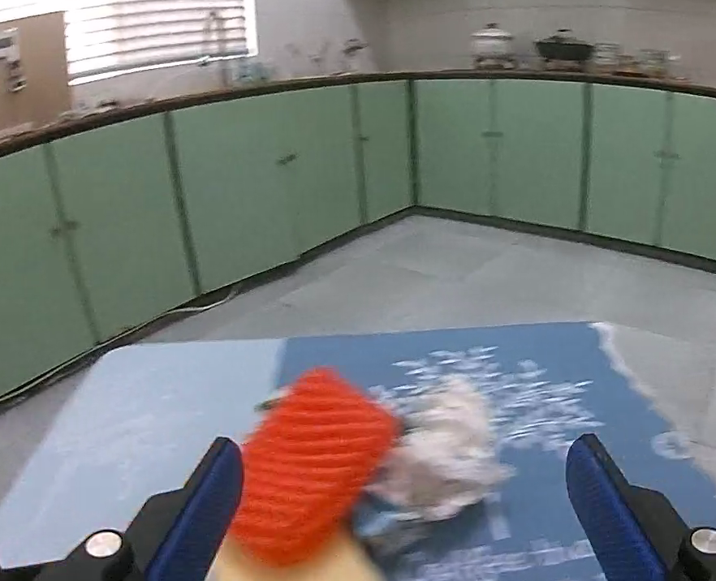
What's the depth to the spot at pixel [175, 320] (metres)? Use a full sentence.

The z-distance from the camera to the spot at pixel [175, 320] is 1.748 metres.

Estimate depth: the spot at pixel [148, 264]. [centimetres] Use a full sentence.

The spot at pixel [148, 264] has a depth from the camera of 159.6 centimetres.

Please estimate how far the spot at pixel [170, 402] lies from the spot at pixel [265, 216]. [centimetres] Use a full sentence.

The Euclidean distance from the spot at pixel [170, 402] to the spot at pixel [265, 216] measures 153.9 centimetres.

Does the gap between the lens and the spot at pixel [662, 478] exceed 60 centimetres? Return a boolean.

False

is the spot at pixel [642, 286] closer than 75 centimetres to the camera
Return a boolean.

False

